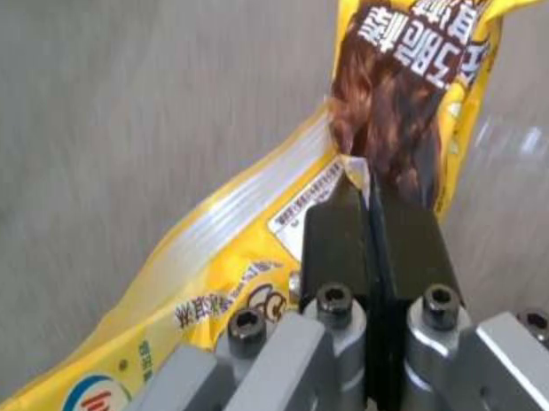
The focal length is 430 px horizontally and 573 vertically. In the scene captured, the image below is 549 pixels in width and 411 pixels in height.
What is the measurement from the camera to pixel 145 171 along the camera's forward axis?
0.808 feet

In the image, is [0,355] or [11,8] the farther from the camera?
[11,8]

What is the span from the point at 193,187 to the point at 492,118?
159 millimetres

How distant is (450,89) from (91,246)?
17.7 centimetres

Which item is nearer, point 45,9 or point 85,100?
point 85,100

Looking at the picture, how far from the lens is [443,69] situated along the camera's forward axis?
0.13 m

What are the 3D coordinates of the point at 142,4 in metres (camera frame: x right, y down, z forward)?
(-0.099, -0.115, 0.341)

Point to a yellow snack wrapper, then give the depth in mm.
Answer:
(421, 48), 136 mm

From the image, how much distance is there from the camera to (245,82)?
0.893ft

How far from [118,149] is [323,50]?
5.19 inches

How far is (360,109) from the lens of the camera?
14.4 cm

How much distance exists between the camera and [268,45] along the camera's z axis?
11.36 inches

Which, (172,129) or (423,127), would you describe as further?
(172,129)

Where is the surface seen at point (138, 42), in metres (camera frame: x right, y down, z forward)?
(-0.094, -0.086, 0.314)

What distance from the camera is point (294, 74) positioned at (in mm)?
268

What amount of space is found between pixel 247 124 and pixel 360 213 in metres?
0.14

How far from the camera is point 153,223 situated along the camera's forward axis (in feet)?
0.74

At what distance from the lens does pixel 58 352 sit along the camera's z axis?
20.1 cm
